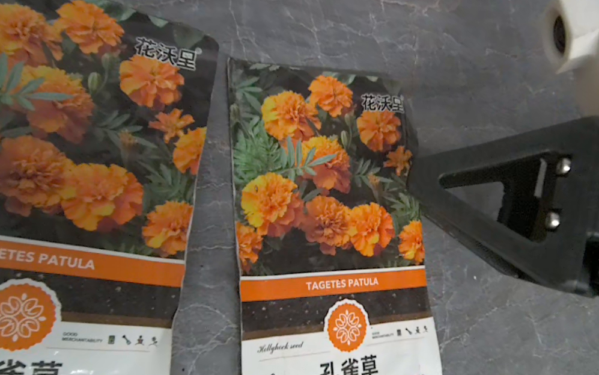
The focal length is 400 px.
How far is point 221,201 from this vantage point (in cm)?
19.9

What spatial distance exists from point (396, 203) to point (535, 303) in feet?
0.431

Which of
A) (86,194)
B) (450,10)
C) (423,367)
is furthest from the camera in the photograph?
(450,10)

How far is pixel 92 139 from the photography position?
181 mm

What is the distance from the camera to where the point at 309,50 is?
0.236 m

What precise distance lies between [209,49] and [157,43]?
0.024m

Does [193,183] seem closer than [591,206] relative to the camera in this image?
No

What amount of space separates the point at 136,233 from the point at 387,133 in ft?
0.480

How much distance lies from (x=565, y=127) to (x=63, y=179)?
0.204 meters

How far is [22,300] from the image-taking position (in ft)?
0.519

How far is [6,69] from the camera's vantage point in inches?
6.94

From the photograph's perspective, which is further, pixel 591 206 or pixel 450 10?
pixel 450 10

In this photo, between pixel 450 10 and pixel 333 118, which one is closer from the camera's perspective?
pixel 333 118

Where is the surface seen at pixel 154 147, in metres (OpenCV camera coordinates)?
(-0.064, -0.016, 0.190)

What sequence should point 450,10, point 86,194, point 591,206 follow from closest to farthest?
point 591,206
point 86,194
point 450,10

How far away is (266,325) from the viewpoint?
0.621 ft

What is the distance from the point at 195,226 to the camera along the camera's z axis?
0.629ft

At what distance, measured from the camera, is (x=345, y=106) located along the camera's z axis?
0.234 metres

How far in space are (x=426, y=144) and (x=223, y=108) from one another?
0.129 meters

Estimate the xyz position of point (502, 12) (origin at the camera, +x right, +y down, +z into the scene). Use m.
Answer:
(0.160, -0.126, 0.312)

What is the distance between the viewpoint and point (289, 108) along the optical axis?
221mm

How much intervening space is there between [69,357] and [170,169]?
0.081m

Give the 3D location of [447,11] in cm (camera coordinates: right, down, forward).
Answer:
(10.7, -11.6, 28.8)
